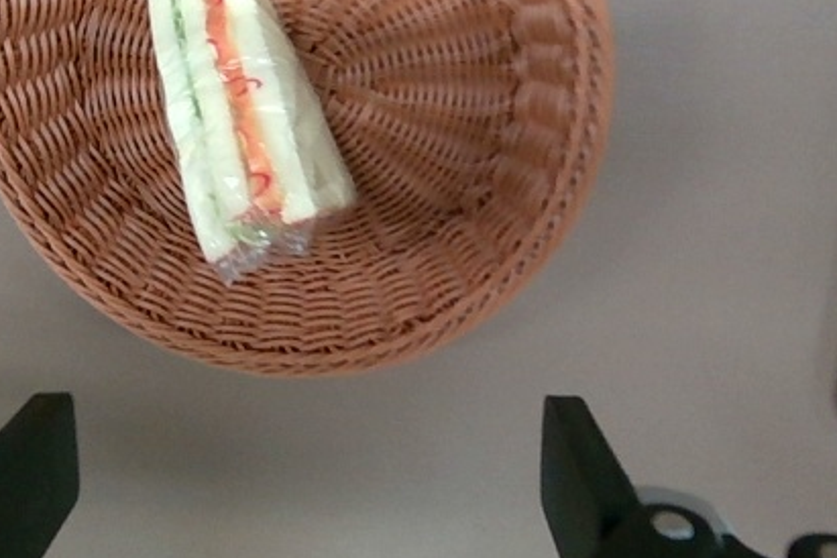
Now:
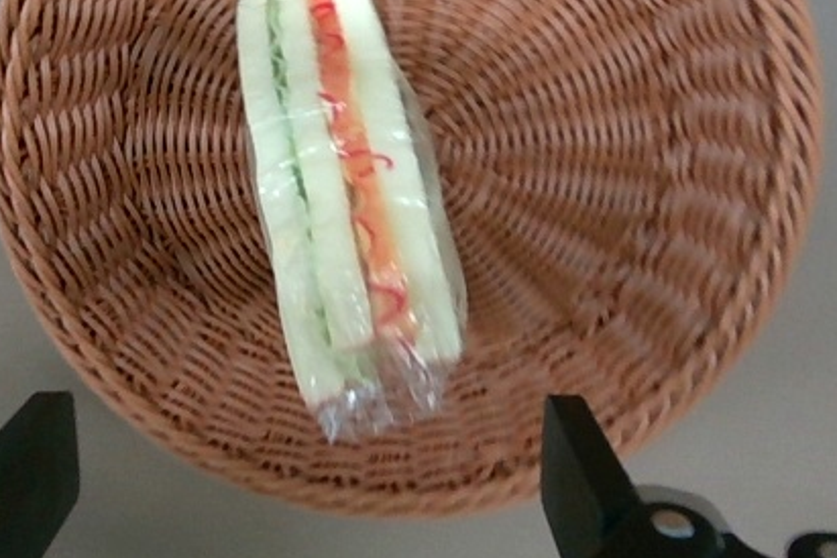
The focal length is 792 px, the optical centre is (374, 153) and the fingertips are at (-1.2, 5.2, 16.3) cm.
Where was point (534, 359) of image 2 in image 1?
[434, 240]
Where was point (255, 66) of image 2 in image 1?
[161, 25]
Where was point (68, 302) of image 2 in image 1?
[52, 229]
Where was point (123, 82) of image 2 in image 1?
[74, 54]
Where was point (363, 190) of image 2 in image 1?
[241, 105]
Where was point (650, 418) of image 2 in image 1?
[516, 271]
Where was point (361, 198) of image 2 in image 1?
[240, 112]
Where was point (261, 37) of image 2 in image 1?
[165, 3]
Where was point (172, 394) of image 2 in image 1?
[143, 294]
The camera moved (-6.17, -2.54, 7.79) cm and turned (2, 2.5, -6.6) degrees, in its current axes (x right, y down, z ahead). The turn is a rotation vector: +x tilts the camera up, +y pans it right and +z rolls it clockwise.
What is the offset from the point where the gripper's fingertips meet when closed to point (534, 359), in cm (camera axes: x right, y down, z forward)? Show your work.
Match in image 1: (434, 240)
Lens distortion: small
Corrected for the turn = (434, 240) rotated by (-2, -2.5, 6.6) degrees = (388, 272)
Parallax in x = 388 − 534 = -146 px
Pixels from centre = 388 − 374 = 14 px
Depth = (focal length × move right − pixels from centre × move ahead) / parallax = (792 × (-6.17) − 14 × 7.79) / (-146) = (-4886.64 − 109.06) / (-146) = -4995.7 / (-146) = 34.2 cm
Right of the camera = (x − centre x) × depth / focal length = (534 − 374) × 34.2 / 792 = 6.9 cm
Down from the camera = (y − centre y) × depth / focal length = (359 − 153) × 34.2 / 792 = 8.9 cm
From the fingertips = (right, down, depth) − fingertips = (6.9, 8.9, 34.2) − (-1.2, 5.2, 16.3) = (8.1, 3.7, 17.9) cm
Is that point where the fingertips would close? no
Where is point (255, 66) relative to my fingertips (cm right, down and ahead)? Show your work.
Match in image 1: (161, 25)
Lens distortion: small
Corrected for the turn = (161, 25) rotated by (-2, -2.5, 6.6) degrees = (140, 26)
Parallax in x = 140 − 255 = -115 px
Pixels from centre = 140 − 374 = -234 px
Depth = (focal length × move right − pixels from centre × move ahead) / parallax = (792 × (-6.17) − (-234) × 7.79) / (-115) = (-4886.64 − (-1822.86)) / (-115) = -3063.78 / (-115) = 26.6 cm
Right of the camera = (x − centre x) × depth / focal length = (255 − 374) × 26.6 / 792 = -4.0 cm
Down from the camera = (y − centre y) × depth / focal length = (66 − 153) × 26.6 / 792 = -2.9 cm
From the fingertips = (right, down, depth) − fingertips = (-4.0, -2.9, 26.6) − (-1.2, 5.2, 16.3) = (-2.8, -8.1, 10.3) cm
Is that point where the fingertips would close? no
